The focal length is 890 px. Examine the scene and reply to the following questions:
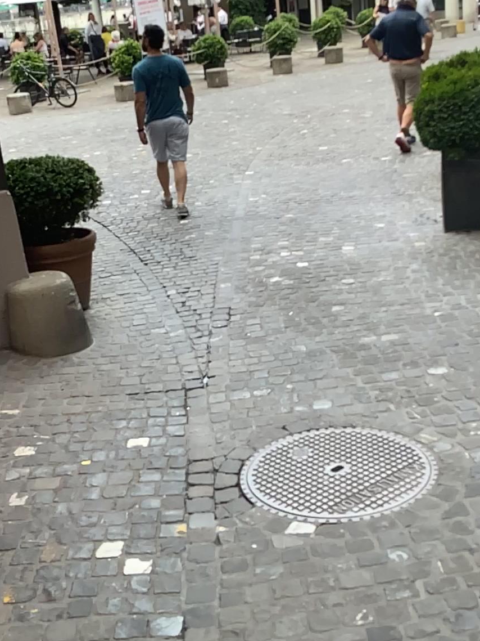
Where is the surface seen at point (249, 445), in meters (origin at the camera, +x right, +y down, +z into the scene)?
(0.04, 0.51, 3.66)

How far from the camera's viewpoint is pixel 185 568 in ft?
9.45

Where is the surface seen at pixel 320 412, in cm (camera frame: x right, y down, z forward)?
(35, 39, 387)

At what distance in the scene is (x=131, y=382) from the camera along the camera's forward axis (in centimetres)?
442

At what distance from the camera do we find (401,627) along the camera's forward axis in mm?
2482

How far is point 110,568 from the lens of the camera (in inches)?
114

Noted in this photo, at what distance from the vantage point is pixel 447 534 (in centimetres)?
287

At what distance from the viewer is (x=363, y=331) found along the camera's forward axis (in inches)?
185

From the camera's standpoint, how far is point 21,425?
13.1ft

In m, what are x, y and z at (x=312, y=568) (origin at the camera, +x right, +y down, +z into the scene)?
(0.22, 0.76, 2.81)

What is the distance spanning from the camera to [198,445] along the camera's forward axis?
370cm

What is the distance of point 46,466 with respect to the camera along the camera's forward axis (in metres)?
3.59
